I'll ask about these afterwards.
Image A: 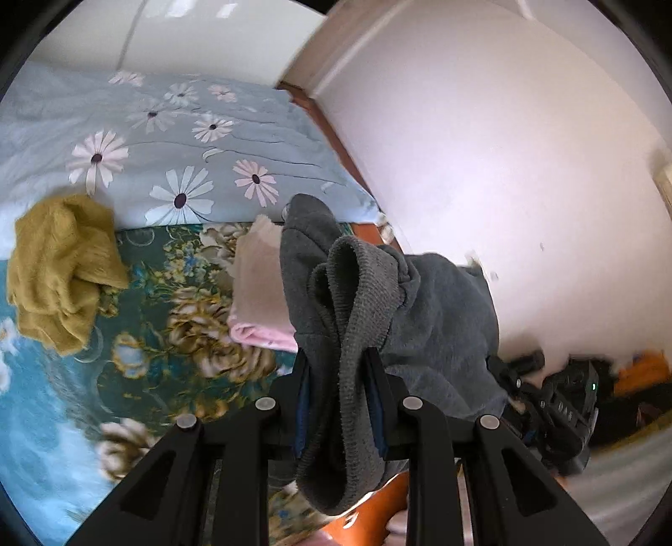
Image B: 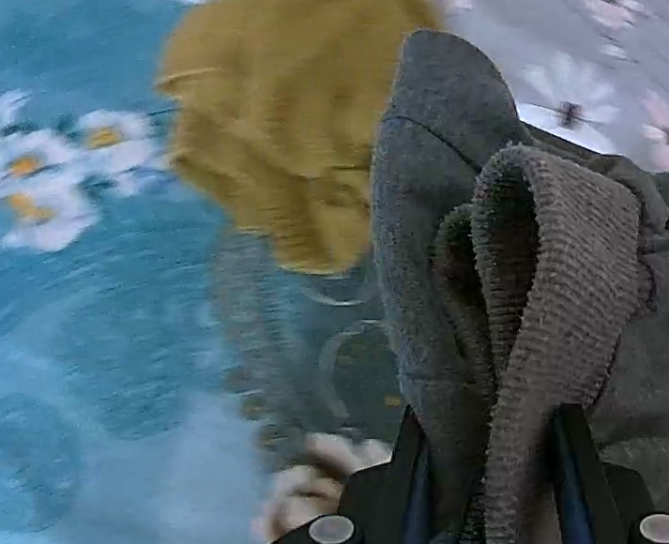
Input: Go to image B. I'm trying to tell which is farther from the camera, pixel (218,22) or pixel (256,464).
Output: Pixel (218,22).
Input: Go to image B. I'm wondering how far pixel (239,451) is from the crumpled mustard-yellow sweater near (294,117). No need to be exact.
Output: About 0.3 metres.
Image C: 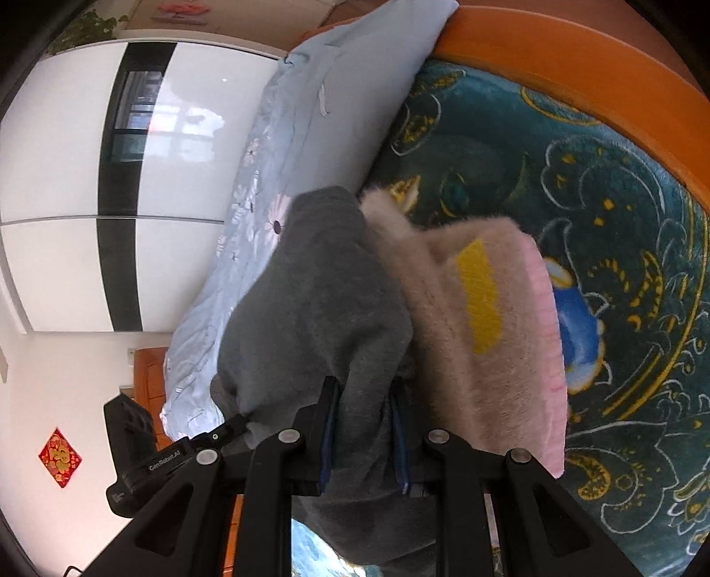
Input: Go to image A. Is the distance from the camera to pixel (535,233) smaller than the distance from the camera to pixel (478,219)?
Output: Yes.
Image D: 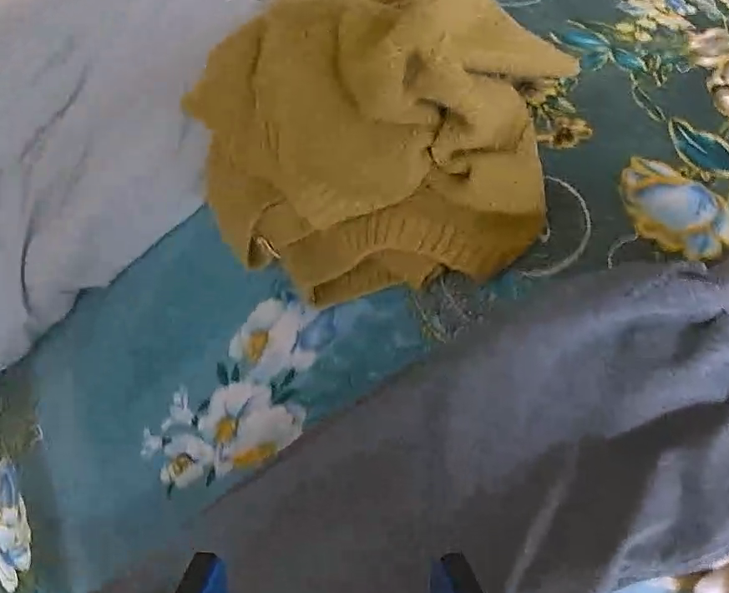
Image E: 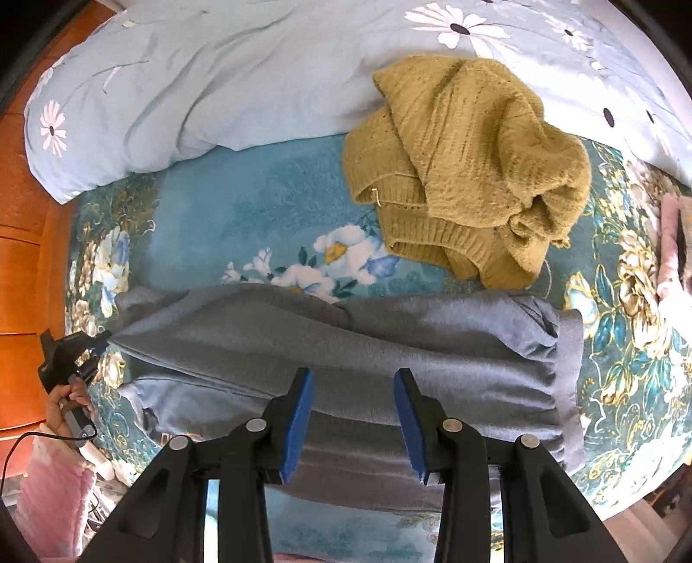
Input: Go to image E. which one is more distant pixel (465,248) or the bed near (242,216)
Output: The bed near (242,216).
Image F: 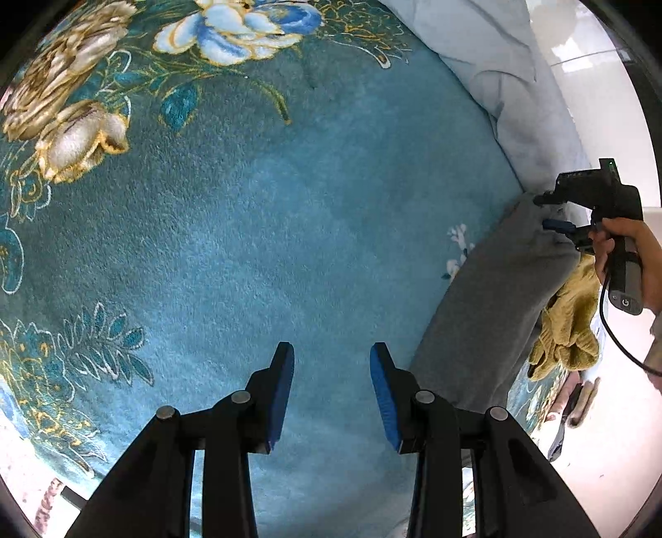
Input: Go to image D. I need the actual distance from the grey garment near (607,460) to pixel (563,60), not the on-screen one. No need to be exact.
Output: About 0.3 metres.
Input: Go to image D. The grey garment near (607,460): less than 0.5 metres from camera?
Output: Yes.
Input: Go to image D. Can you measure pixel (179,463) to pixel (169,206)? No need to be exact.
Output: About 0.3 metres.
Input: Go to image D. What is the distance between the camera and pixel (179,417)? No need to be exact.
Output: About 0.4 metres.
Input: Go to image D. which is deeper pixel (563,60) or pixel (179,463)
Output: Pixel (179,463).
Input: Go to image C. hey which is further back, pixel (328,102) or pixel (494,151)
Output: Pixel (328,102).
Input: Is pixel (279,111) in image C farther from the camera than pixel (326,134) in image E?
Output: Yes.
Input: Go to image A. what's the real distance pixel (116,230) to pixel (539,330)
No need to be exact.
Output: About 2.1 metres.
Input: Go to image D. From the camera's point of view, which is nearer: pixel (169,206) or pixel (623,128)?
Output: Pixel (623,128).
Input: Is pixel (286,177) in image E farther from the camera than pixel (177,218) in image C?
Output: No.
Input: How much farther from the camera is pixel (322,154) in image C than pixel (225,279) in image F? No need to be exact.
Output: 0.2 metres.
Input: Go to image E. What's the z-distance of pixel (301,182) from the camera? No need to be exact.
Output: About 0.3 metres.
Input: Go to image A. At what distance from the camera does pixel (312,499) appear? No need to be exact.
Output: About 0.1 metres.
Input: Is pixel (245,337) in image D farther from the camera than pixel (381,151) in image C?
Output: Yes.
